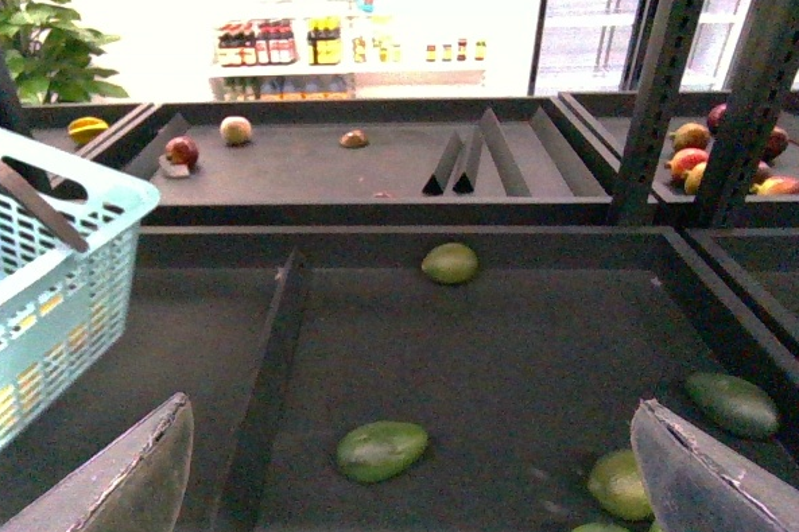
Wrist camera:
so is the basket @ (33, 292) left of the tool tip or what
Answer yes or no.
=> Yes
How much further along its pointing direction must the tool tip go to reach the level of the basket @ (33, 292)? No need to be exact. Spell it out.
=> Twenty-eight centimetres
